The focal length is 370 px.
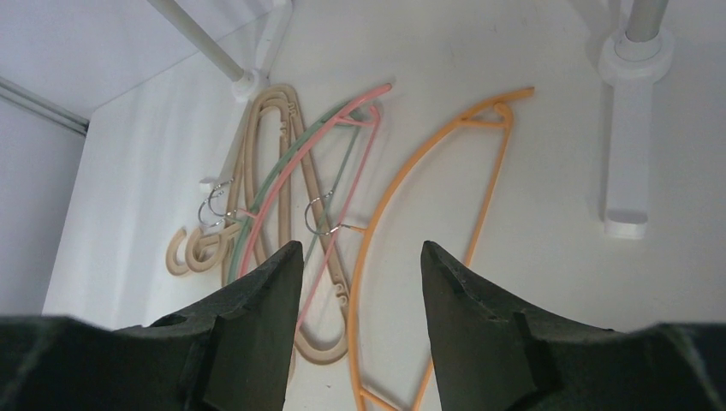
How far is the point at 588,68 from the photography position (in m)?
0.382

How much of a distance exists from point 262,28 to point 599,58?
543mm

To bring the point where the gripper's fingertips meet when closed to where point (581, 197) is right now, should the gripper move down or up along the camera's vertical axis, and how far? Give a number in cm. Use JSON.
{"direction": "up", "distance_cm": 2.5}

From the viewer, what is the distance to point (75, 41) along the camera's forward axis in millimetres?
695

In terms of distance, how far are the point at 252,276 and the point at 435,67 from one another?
1.412 ft

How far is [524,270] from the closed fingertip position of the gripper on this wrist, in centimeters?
24.8

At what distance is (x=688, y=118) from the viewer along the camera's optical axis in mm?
327

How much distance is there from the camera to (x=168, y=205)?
0.606m

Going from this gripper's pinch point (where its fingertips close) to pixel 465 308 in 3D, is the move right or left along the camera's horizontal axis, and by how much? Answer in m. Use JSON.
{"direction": "right", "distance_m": 0.025}

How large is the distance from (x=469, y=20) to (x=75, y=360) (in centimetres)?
52.9

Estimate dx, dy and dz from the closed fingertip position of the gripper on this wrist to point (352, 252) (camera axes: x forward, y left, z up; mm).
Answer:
(278, 14, -37)

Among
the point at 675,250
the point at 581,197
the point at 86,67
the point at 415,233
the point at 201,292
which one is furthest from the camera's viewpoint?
the point at 86,67

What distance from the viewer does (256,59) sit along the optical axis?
617mm

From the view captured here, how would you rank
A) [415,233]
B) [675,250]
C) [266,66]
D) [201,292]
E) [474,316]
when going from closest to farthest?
[474,316], [675,250], [415,233], [201,292], [266,66]

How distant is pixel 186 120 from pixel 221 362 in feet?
2.302

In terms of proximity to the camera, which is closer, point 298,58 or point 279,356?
point 279,356

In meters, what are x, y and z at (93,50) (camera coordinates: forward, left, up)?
(0.717, 0.535, 0.304)

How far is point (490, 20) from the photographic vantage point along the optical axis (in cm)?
45.7

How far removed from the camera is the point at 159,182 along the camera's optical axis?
0.638 m

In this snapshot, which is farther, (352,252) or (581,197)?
(352,252)

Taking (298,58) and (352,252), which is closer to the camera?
(352,252)

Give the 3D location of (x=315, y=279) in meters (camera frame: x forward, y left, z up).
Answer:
(0.434, 0.060, -0.087)

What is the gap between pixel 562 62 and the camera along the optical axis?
397 millimetres

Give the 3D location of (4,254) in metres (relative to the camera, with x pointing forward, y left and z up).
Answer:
(0.690, 0.682, -0.092)

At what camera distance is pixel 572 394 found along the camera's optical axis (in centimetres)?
4.8

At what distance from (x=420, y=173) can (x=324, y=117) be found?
0.559ft

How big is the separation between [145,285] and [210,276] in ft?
0.452
